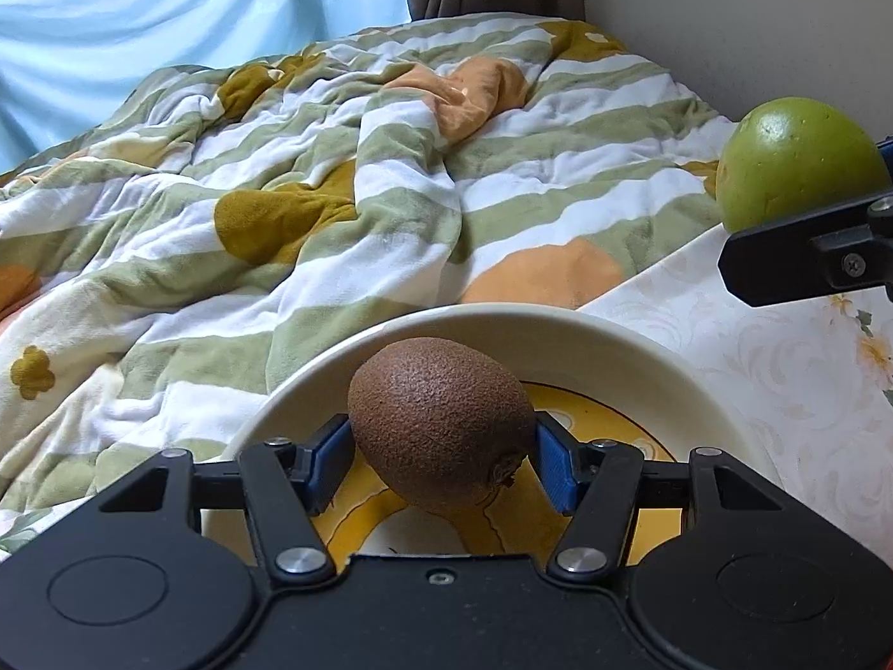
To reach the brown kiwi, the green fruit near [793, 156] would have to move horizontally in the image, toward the left.
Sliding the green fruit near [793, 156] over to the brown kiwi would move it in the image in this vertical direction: down.
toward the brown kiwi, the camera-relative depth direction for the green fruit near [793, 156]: farther
